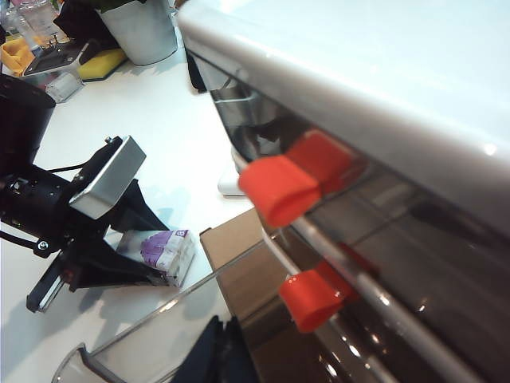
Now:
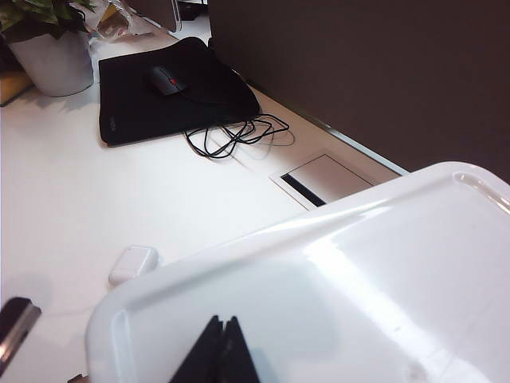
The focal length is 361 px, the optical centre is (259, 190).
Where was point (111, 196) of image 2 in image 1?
[208, 129]
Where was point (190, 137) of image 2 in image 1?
hidden
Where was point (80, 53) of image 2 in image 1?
[164, 19]
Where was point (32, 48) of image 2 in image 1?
[123, 16]
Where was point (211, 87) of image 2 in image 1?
hidden
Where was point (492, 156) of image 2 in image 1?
out of view
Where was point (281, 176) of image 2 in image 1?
hidden
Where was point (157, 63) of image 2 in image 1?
hidden
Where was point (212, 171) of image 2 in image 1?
hidden
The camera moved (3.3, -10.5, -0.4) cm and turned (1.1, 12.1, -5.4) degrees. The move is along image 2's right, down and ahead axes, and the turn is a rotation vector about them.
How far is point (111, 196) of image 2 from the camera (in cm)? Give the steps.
Match in image 1: (208, 129)
Lens distortion: small
With the camera's turn undone = (208, 129) rotated by (-1.1, -12.1, 5.4) degrees = (133, 125)
Parallax in y = 125 - 196 = -71 px
Pixels from centre = 125 - 190 = -65 px
Depth = (focal length × move down - pixels from centre × move ahead) / parallax = (361 × (-10.5) - (-65) × (-0.4)) / (-71) = (-3790.5 - 26) / (-71) = -3816.5 / (-71) = 53.8 cm
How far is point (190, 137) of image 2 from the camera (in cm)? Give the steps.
Match in image 1: hidden, so can't triangulate
Depth ≈ 64.4 cm
